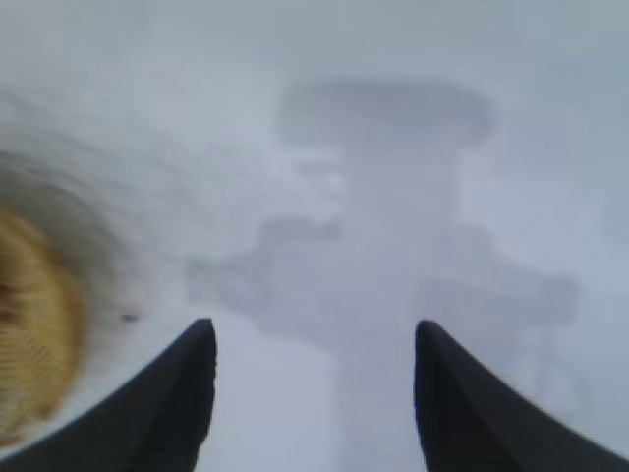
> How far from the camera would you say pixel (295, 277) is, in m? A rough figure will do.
0.24 meters
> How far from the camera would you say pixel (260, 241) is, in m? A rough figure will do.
0.23 meters
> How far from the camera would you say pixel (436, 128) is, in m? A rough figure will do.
0.22 meters
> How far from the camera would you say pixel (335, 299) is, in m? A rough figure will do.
0.24 meters
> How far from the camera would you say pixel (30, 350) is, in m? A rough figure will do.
0.23 meters
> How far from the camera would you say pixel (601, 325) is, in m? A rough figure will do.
0.23 meters
